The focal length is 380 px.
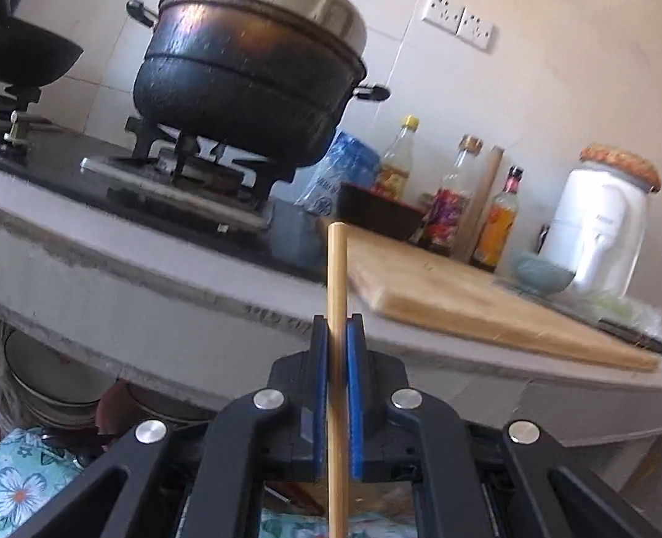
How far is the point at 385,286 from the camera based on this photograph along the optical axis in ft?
0.848

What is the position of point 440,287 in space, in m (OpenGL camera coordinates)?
(0.099, -0.017, -0.333)

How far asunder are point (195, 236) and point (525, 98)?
843mm

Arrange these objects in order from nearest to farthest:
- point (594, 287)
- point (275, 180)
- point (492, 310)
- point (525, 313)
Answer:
point (492, 310)
point (525, 313)
point (275, 180)
point (594, 287)

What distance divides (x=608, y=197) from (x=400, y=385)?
729 millimetres

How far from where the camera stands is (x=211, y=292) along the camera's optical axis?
19.7 centimetres

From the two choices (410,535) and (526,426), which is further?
(410,535)

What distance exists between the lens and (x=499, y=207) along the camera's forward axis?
755 mm

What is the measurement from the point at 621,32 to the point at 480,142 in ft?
2.690

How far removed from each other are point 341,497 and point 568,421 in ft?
0.889

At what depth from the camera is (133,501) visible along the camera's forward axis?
5.2 centimetres

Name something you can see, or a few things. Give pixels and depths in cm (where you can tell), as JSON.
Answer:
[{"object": "wooden cutting board", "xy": [458, 292]}, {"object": "wok", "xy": [10, 52]}, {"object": "grey counter", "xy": [189, 268], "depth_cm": 21.1}, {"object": "pale wooden chopstick", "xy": [336, 273], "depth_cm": 12.2}, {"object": "black pot", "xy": [249, 76], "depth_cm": 32.3}, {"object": "white appliance", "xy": [600, 224], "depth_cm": 58.3}]

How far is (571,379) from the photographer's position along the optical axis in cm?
25.9

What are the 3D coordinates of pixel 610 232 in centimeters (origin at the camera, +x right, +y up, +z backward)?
(52.9, 5.7, -57.2)

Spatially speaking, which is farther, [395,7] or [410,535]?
[395,7]

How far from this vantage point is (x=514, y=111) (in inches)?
29.82

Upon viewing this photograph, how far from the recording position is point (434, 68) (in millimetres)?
710

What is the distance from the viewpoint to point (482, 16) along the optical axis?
68.7cm
